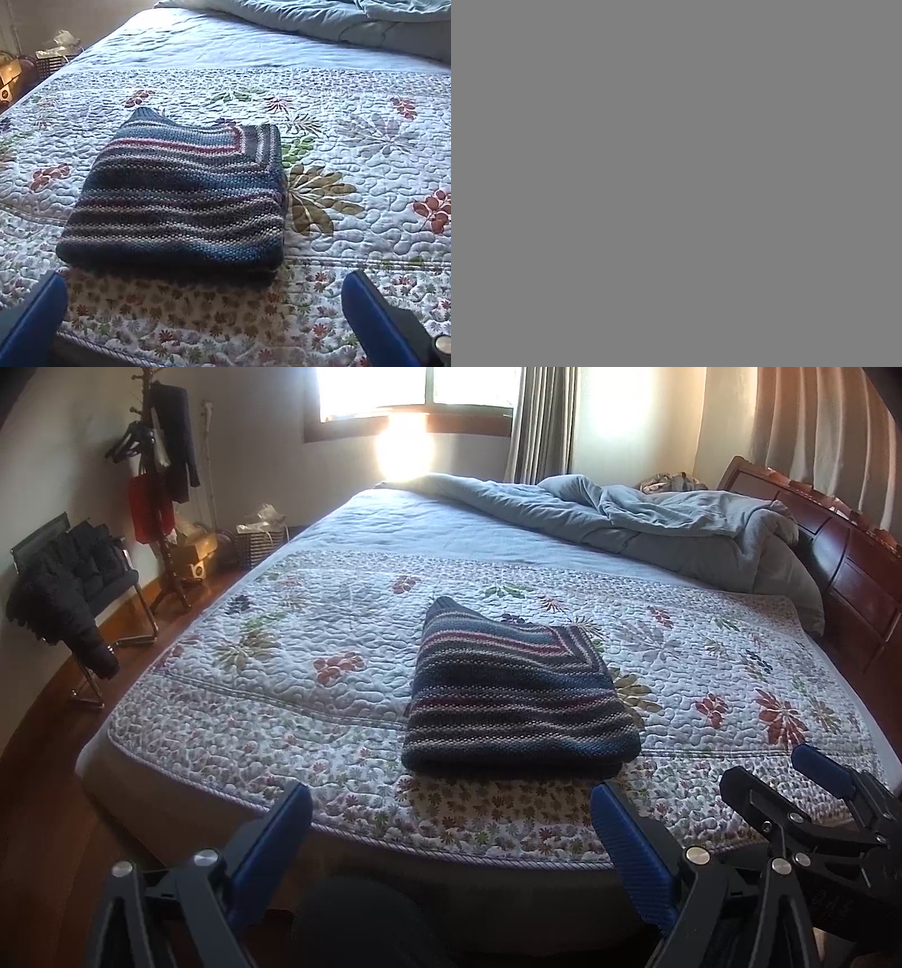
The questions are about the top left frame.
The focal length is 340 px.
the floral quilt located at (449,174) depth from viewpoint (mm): 452
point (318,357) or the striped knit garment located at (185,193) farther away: striped knit garment located at (185,193)
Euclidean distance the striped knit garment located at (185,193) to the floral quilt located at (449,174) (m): 0.415
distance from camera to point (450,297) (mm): 303
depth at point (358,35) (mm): 991
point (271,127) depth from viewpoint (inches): 19.6
